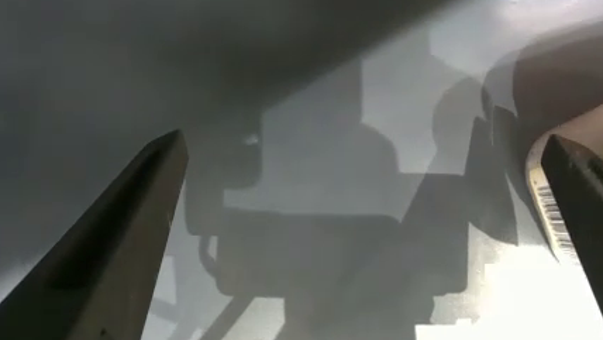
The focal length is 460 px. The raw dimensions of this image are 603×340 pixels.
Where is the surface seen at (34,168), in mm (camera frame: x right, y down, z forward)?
(-106, -1, 190)

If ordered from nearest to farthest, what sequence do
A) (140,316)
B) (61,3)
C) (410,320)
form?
(140,316) → (410,320) → (61,3)

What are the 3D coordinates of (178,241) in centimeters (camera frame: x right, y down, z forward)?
(-4.7, 2.7, 17.9)

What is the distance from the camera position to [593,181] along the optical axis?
99mm

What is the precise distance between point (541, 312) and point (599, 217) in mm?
79

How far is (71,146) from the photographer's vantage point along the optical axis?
0.621 ft

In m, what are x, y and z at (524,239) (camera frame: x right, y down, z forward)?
(0.081, 0.025, 0.163)

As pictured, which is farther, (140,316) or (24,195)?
(24,195)

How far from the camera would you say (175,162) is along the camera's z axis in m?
0.126

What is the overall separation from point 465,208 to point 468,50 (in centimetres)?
6.0

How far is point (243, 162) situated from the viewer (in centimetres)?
18.0

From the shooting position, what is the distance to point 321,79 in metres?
0.179

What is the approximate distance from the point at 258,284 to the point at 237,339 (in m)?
0.021

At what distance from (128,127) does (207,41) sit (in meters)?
0.046

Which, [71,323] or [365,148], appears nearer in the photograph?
[71,323]

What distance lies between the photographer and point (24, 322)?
0.248 ft

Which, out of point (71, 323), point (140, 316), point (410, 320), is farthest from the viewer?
point (410, 320)

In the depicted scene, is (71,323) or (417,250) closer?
(71,323)

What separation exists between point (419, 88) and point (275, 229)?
0.076 metres

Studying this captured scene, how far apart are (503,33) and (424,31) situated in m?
0.030

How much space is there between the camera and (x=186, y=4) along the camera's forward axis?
0.190 m

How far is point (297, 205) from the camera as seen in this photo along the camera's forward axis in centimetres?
17.5

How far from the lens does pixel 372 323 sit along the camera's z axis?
0.167 meters
